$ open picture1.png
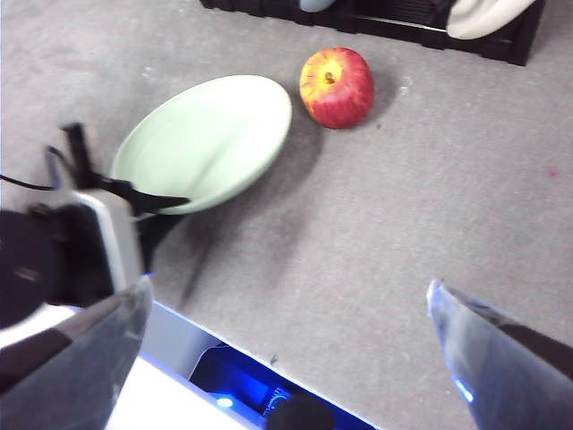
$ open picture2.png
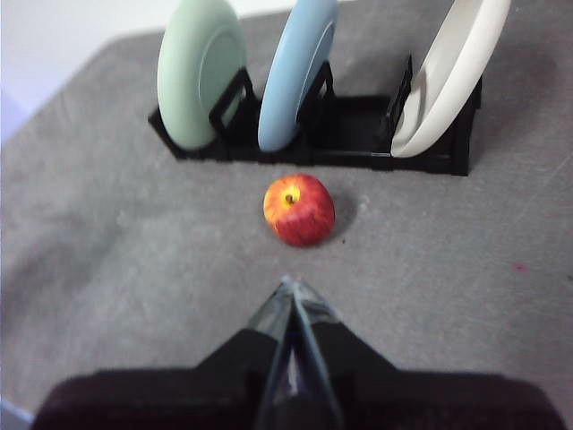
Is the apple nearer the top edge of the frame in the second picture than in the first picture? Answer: no
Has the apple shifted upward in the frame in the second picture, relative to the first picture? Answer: no
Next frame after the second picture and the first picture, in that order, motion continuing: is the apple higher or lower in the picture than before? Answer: higher
